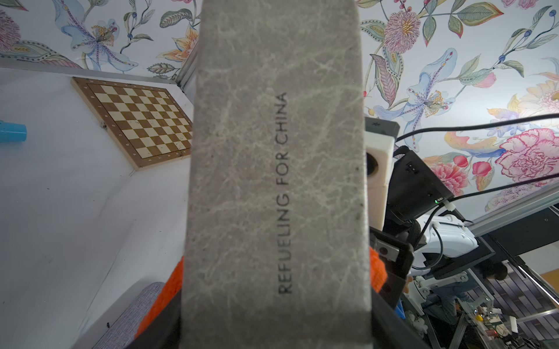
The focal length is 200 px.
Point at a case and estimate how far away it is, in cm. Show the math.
Position in the image: (272, 151)
Edges: (189, 174), (365, 174)
Apparent span = 365 − 189 = 176 px
True span ≈ 6.0 cm
Distance from the camera = focal length × true span ÷ apparent span = 200 × 6.0 ÷ 176 = 6.8 cm
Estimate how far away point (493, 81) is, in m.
0.524
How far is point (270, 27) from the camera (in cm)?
7.3
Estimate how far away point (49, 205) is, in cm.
29.0
